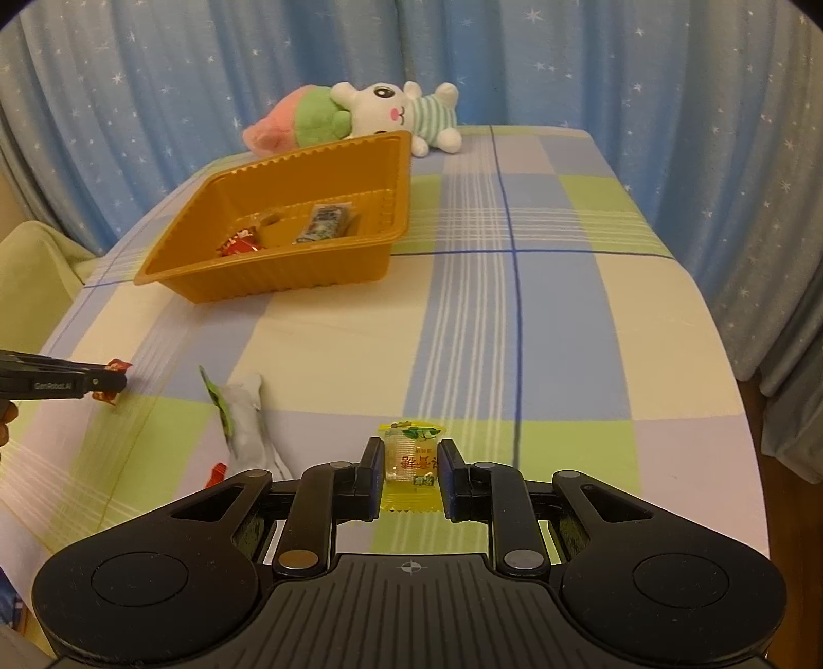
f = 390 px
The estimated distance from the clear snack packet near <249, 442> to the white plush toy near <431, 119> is 49.5 cm.
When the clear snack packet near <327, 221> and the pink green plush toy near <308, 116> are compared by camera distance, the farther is the pink green plush toy.
